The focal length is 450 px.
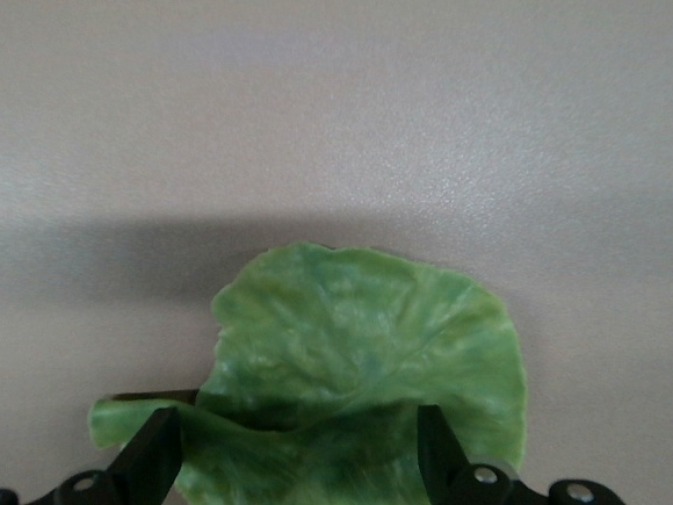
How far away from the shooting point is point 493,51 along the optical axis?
14.1 cm

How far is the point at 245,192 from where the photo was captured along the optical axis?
14.6 centimetres

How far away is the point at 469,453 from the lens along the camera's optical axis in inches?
5.44

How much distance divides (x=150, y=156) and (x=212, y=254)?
3.8 centimetres

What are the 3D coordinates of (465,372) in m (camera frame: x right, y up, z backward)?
(0.040, -0.037, -0.138)

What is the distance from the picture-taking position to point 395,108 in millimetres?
143

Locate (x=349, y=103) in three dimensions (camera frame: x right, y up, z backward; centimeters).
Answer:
(0.4, 4.7, -14.3)

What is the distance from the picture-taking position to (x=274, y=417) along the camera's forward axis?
143mm

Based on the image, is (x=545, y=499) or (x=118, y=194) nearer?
(x=545, y=499)

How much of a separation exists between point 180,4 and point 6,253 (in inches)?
4.00

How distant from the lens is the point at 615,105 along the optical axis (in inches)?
5.55

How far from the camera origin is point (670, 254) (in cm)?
14.4

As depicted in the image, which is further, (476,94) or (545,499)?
(476,94)

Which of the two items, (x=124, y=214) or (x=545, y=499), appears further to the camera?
(x=124, y=214)

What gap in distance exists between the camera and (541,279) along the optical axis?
0.477ft

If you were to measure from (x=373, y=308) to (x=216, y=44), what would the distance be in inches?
3.84

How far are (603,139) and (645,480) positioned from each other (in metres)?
0.11

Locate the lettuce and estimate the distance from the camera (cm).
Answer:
(355, 387), 14.1 cm
